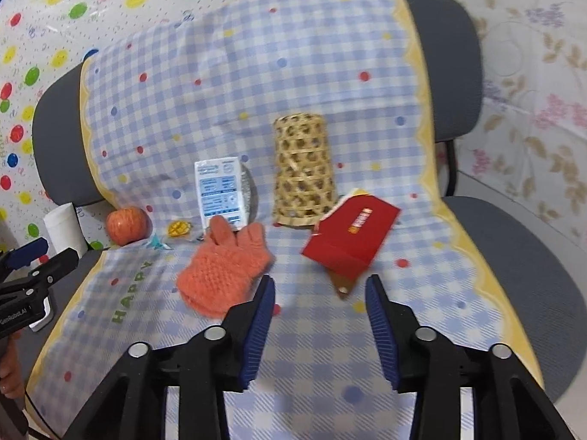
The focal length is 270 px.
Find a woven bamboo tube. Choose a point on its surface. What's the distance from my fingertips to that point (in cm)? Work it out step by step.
Where the fingertips would meet: pixel (320, 289), depth ~ 12.9 cm
Woven bamboo tube: pixel (305, 179), depth ~ 31.8 cm
Ahead = object depth - fingertip depth = 31.8 - 12.9 = 18.9 cm
Right of the fingertips ~ -1.8 cm
Down from the fingertips ~ -8.2 cm
Straight-line distance = sqrt(ahead**2 + right**2 + down**2) = sqrt(18.9**2 + (-1.8)**2 + (-8.2)**2) = 20.7 cm
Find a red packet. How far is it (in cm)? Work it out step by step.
Pixel: (345, 241)
Edges: (323, 216), (379, 247)
Size in the image = sqrt((379 - 323)**2 + (247 - 216)**2) = 64 px
Actual size ~ 7.7 cm
Distance = focal length * actual size / size in the image = 270 * 7.7 / 64 = 32.5 cm
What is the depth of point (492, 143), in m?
0.446
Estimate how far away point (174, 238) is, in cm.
36.3
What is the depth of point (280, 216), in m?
0.344
